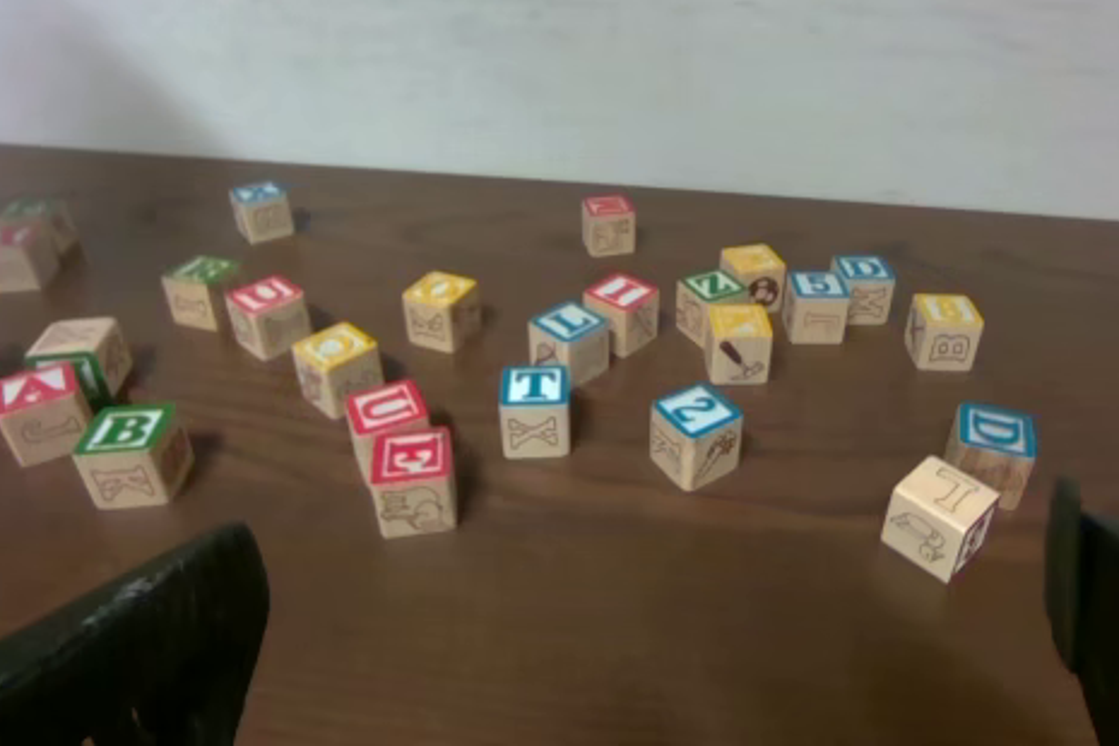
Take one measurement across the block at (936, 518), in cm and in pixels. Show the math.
Physical size ≈ 4.0 cm
Endpoints: (912, 559), (964, 473)
Size in pixels = √((964 − 912)² + (559 − 473)²) = 100 px
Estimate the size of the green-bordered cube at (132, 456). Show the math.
Physical size ≈ 4.1 cm
Endpoints: (128, 408), (138, 506)
Size in pixels = √((138 − 128)² + (506 − 408)²) = 99 px
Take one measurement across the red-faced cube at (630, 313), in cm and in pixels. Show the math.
Physical size ≈ 4.0 cm
Endpoints: (610, 278), (648, 342)
Size in pixels = √((648 − 610)² + (342 − 278)²) = 74 px
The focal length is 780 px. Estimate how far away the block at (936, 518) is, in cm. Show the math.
Distance = focal length × physical size / size in pixels = 780 × 4.0 / 100 = 31.2 cm
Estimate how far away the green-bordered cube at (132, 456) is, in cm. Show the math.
Distance = focal length × physical size / size in pixels = 780 × 4.1 / 99 = 32.3 cm
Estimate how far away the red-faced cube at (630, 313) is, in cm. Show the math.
Distance = focal length × physical size / size in pixels = 780 × 4.0 / 74 = 42.2 cm
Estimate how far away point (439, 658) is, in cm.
26.9
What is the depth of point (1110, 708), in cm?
8.6
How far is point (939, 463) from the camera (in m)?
0.314
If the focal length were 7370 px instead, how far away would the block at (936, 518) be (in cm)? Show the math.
Distance = focal length × physical size / size in pixels = 7370 × 4.0 / 100 = 294.8 cm
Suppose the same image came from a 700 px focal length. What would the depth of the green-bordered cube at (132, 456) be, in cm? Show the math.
Distance = focal length × physical size / size in pixels = 700 × 4.1 / 99 = 29.0 cm
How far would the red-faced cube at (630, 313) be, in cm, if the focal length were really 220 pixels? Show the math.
Distance = focal length × physical size / size in pixels = 220 × 4.0 / 74 = 11.9 cm
